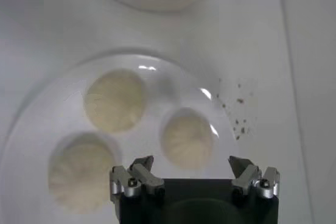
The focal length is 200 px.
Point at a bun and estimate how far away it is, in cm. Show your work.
Position in the image: (187, 140)
Endpoints: (187, 115), (187, 168)
Apparent size = 168 - 115 = 53 px
True size ≈ 8.4 cm
Distance = focal length * true size / apparent size = 200 * 8.4 / 53 = 31.7 cm
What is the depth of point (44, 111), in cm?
25.2
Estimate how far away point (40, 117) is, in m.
0.250
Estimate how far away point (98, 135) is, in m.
0.275
